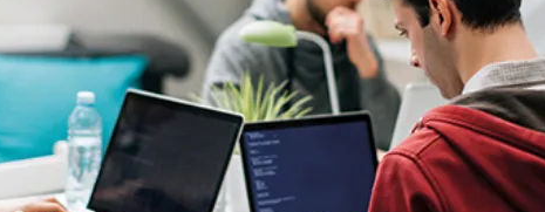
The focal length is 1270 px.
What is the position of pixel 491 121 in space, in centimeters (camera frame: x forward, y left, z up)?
(179, -31, -2)

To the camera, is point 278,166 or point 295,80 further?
point 295,80

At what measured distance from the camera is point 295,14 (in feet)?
13.1

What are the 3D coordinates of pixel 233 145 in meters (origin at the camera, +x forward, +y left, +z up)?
(2.60, 0.08, -0.08)

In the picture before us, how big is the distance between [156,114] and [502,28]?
3.46 ft

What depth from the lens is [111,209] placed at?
2785mm

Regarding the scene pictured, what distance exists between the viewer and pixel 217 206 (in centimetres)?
286

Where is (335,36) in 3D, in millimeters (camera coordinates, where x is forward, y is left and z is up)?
(3860, -192, 210)

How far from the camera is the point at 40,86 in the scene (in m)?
4.71

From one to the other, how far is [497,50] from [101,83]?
306 cm

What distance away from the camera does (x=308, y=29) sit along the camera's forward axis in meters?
4.01

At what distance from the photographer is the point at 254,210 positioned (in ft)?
8.57

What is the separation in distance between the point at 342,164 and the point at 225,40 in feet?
4.29

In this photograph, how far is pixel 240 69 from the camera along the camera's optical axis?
12.8ft

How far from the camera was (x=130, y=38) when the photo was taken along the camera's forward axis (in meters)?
5.09

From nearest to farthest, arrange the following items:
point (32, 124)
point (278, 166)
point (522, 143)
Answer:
point (522, 143) < point (278, 166) < point (32, 124)

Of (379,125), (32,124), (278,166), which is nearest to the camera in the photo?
(278,166)

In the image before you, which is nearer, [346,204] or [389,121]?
[346,204]

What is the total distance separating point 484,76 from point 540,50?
293cm

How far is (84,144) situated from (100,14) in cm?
235

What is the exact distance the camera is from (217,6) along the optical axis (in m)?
5.60

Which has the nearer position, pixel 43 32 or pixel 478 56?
pixel 478 56

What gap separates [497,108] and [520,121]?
4cm
